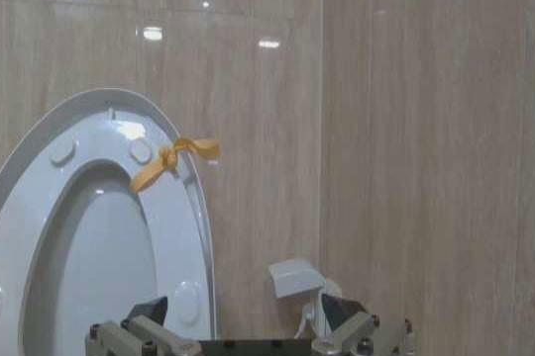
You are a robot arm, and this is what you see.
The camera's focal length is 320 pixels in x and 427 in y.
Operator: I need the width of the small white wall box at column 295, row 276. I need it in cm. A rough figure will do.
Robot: That'd be about 11 centimeters.
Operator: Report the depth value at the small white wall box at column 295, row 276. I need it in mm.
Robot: It's 722 millimeters away.
